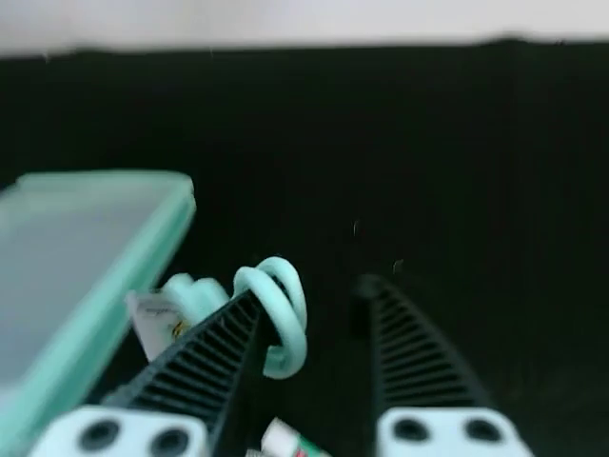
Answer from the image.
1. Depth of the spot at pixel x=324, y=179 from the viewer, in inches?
15.2
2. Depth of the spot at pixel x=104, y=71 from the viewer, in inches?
18.7
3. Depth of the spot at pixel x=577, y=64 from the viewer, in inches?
15.0
